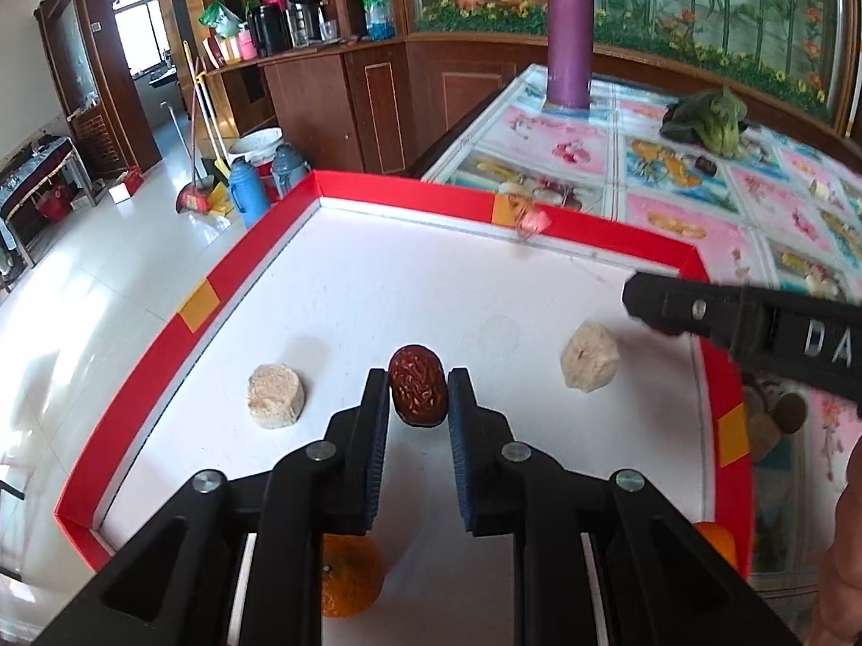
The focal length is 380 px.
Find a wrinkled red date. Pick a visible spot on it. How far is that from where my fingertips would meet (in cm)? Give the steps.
Where the fingertips would meet: at (414, 384), depth ≈ 13.1 cm
Wrinkled red date: at (417, 379), depth ≈ 11.3 cm
Forward = object depth - fingertip depth = 11.3 - 13.1 = -1.8 cm
Right of the fingertips ≈ 0.1 cm
Down from the fingertips ≈ -0.6 cm
Distance = √(forward² + right² + down²) = √((-1.8)² + 0.1² + (-0.6)²) = 1.9 cm
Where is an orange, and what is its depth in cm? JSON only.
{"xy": [353, 573], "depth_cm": 8.5}
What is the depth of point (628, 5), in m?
0.853
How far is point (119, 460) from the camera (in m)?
0.120
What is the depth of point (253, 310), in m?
0.193
